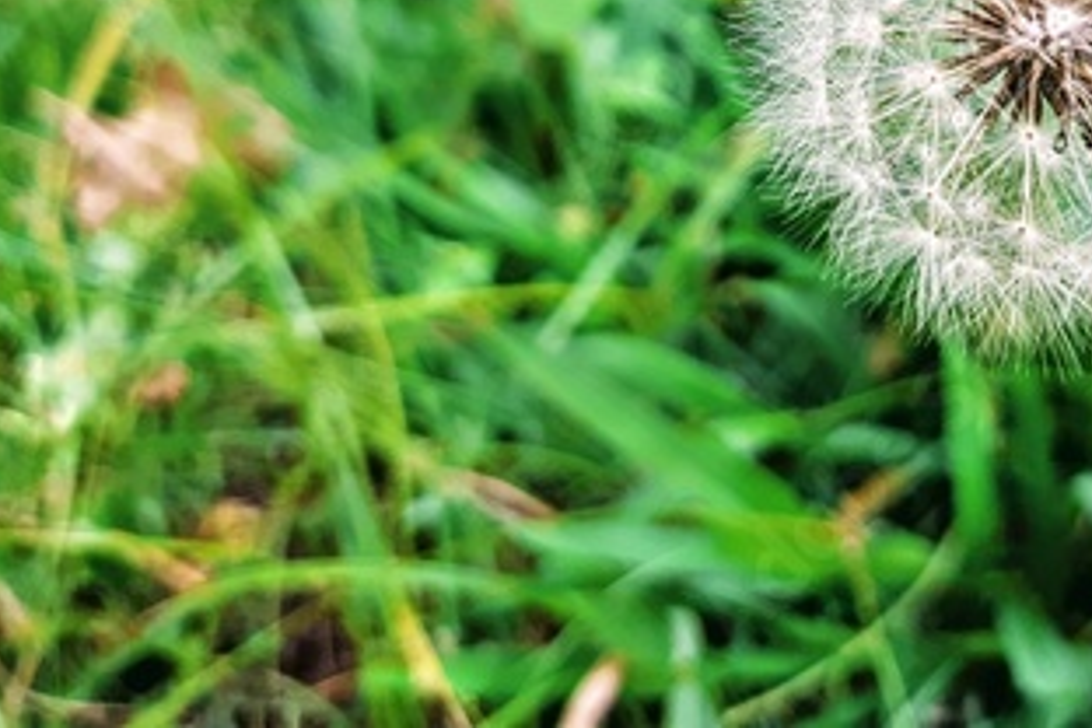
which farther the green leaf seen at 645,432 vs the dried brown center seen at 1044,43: green leaf
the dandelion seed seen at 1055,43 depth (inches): 9
